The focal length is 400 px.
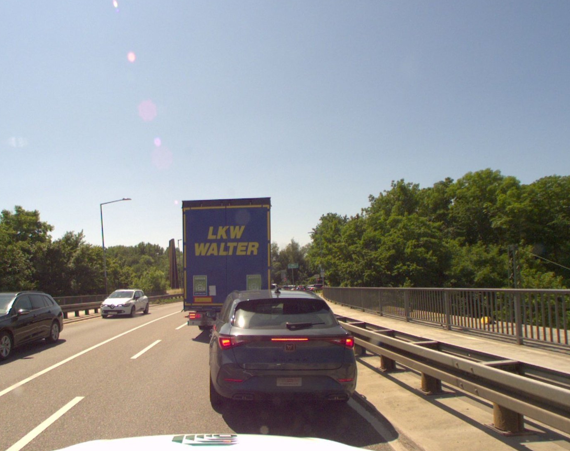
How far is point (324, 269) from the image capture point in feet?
186

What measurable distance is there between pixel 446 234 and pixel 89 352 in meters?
62.5

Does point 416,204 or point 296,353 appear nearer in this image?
point 296,353

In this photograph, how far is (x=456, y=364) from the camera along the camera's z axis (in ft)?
13.3

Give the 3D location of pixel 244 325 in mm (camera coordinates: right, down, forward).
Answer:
(-456, 1064, 4260)

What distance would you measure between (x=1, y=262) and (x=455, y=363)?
29474 millimetres

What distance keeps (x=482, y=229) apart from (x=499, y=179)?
335 inches

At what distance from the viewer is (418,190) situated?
2863 inches

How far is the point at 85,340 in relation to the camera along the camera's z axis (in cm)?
1032

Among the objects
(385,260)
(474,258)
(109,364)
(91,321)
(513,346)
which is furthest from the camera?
(474,258)

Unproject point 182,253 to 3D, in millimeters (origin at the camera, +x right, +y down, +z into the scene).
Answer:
(-3087, 781, 11506)

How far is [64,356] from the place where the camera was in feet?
24.9

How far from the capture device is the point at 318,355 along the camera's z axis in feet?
13.9

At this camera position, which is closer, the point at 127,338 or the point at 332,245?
the point at 127,338

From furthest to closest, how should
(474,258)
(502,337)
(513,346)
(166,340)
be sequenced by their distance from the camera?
(474,258) → (166,340) → (502,337) → (513,346)

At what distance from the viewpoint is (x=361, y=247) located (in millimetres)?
51247

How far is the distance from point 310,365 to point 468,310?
6.42 metres

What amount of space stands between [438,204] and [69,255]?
181 feet

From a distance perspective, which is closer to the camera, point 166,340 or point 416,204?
point 166,340

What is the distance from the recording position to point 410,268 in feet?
155

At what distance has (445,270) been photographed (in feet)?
177

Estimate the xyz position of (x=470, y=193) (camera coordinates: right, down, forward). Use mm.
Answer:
(25336, -3916, 65183)

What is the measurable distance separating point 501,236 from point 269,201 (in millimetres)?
58735
